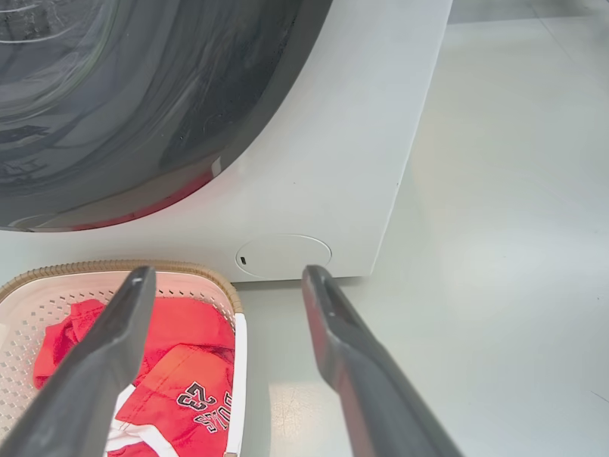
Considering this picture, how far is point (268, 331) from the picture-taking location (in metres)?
0.490

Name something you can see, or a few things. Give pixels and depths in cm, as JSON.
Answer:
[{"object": "basket", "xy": [97, 265], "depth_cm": 37.1}]

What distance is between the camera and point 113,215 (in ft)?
0.993

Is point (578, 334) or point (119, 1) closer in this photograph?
point (119, 1)

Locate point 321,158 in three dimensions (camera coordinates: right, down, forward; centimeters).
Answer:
(1.3, -5.8, 33.2)

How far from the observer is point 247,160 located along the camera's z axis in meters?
0.321

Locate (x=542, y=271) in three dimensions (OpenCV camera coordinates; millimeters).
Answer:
(307, 58, 536)

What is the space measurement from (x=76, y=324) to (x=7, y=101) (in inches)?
9.19

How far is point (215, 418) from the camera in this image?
1.111 feet

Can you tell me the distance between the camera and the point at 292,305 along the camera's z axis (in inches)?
20.20

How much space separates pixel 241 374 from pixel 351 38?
0.258m

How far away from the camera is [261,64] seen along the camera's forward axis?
9.10 inches

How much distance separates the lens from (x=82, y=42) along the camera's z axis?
23.5 centimetres

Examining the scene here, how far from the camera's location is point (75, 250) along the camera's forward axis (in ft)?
1.261

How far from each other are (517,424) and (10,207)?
1.785 ft

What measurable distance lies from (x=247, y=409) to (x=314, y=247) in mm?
210

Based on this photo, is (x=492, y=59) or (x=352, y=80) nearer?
(x=352, y=80)

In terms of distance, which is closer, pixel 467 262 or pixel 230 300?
pixel 230 300
